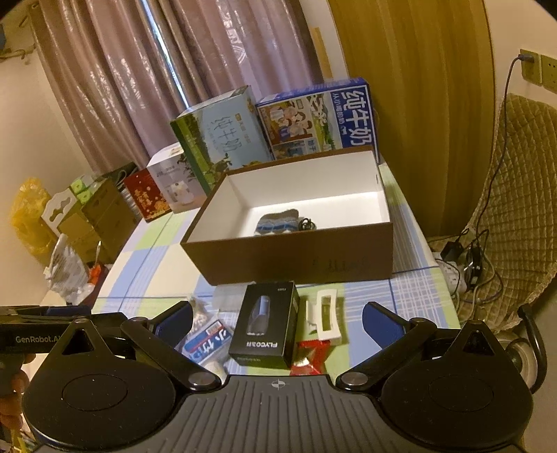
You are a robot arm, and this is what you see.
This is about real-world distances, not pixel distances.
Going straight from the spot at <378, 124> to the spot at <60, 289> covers one thousand five hundred forty-two millimetres.
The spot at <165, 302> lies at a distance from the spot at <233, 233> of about two hundred nineteen millimetres.
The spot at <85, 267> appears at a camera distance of one thousand one hundred twenty-six millimetres.
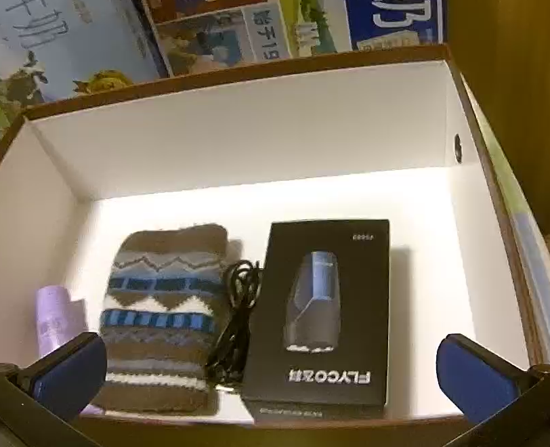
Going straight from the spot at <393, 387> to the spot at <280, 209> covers one hundred seventy-two millimetres.
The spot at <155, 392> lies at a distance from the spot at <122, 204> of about two hundred one millimetres.
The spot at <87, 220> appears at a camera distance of four hundred forty-five millimetres.
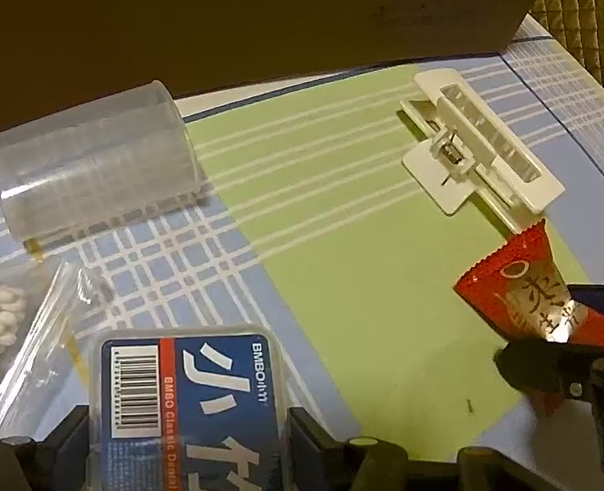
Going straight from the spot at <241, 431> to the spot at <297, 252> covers eighty-eight millimetres.
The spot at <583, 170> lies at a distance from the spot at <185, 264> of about two hundred thirty-seven millimetres.
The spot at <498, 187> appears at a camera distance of two hundred twenty-one millimetres.
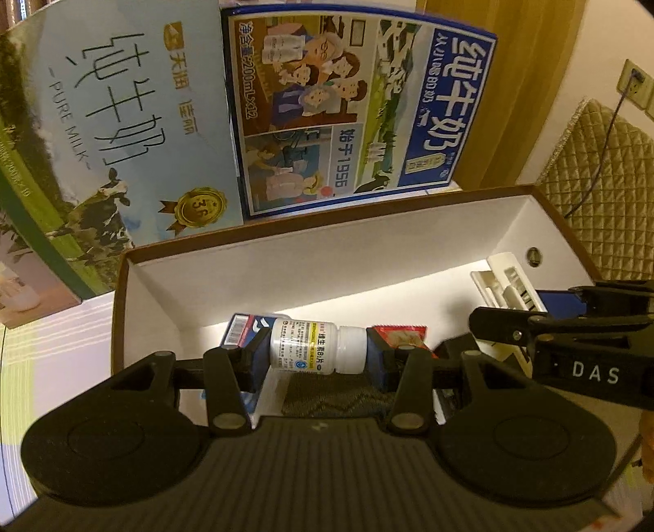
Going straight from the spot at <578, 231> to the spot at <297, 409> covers seven hundred eighteen millimetres.
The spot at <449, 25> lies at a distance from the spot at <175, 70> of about two hundred forty-five millimetres.
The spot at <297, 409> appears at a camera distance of one hundred ninety-nine millimetres.
